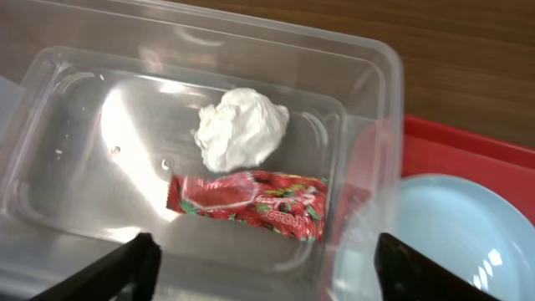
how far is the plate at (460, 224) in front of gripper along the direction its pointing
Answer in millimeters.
120 mm
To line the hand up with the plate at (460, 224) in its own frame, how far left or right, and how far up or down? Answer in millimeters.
174 mm to the right, then 95 mm down
